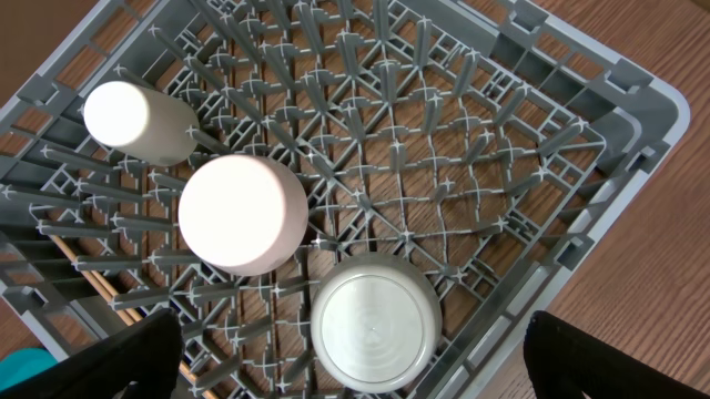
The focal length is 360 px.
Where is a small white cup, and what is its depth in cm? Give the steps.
Pixel: (139, 120)
Edge pixels: (129, 154), (152, 91)
Size in the image = √((152 − 129)² + (154 − 91)²) = 67 px
True size ≈ 6.1 cm
Distance = focal length × true size ÷ size in the image = 360 × 6.1 ÷ 67 = 32.8 cm
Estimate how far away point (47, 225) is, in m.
0.370
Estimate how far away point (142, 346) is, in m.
0.078
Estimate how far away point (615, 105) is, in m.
0.318
